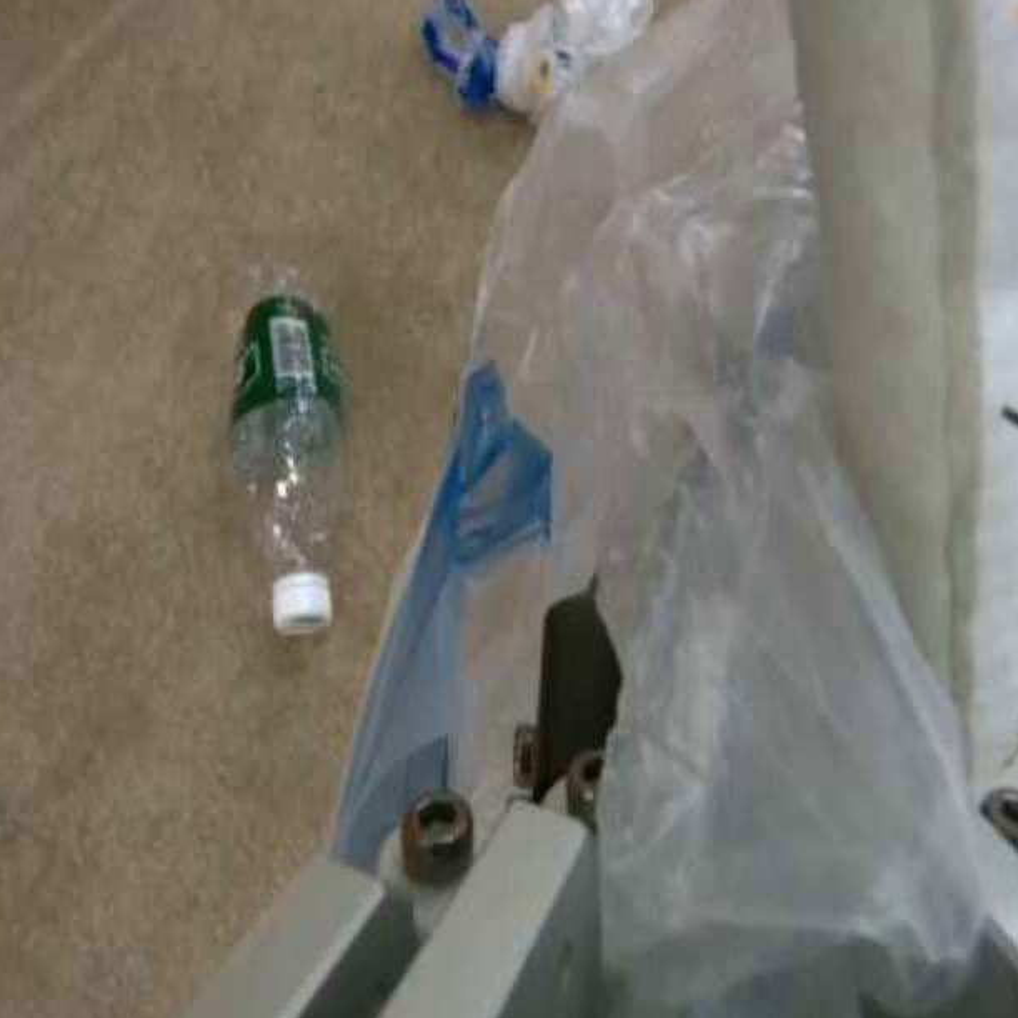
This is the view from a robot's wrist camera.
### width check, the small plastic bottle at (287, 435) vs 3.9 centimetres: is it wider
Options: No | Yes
Yes

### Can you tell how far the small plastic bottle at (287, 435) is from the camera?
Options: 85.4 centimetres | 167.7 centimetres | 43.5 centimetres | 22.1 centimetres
43.5 centimetres

